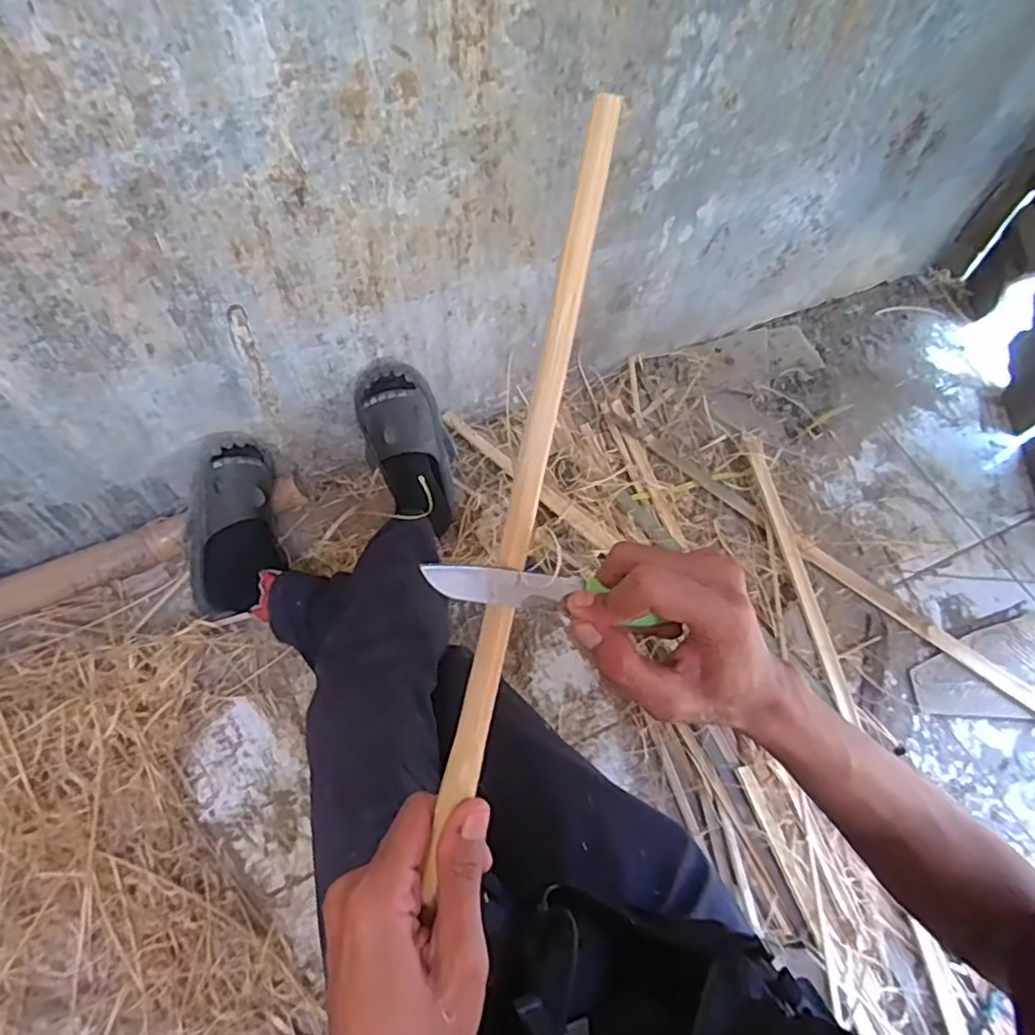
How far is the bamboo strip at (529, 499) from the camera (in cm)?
31.0
